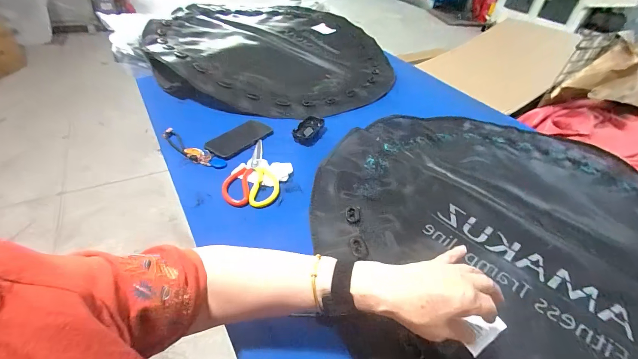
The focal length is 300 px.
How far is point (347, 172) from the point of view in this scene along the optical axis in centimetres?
66.1

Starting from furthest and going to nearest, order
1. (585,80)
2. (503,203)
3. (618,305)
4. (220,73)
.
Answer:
(585,80), (220,73), (503,203), (618,305)

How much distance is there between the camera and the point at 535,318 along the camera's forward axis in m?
0.452

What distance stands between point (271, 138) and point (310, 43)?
654 mm

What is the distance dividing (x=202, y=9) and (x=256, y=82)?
0.671 meters

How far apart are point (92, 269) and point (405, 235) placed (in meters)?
0.460

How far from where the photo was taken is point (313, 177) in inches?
25.38

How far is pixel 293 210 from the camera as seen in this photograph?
58.5cm

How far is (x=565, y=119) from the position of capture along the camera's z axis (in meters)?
1.330

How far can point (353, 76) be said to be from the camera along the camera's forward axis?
1.076m

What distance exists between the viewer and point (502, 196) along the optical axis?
2.143 ft

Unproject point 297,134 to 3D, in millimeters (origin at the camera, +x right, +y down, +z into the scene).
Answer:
(-54, -113, 749)

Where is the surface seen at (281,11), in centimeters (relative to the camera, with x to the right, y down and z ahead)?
(-17.7, -78.2, 139.3)

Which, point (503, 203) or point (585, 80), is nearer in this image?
point (503, 203)

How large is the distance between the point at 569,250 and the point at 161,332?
25.84 inches

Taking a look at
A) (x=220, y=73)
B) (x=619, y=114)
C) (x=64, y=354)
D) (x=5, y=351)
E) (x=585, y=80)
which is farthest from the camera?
(x=619, y=114)

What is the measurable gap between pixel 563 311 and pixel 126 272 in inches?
23.21

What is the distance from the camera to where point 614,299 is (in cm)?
47.6

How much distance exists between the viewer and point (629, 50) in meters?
1.204

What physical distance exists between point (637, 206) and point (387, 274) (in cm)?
72.6

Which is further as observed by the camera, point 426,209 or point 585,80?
point 585,80

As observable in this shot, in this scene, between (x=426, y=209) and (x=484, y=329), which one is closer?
(x=484, y=329)

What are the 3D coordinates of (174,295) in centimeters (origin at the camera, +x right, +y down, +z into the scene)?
(-14.0, 11.2, 29.1)
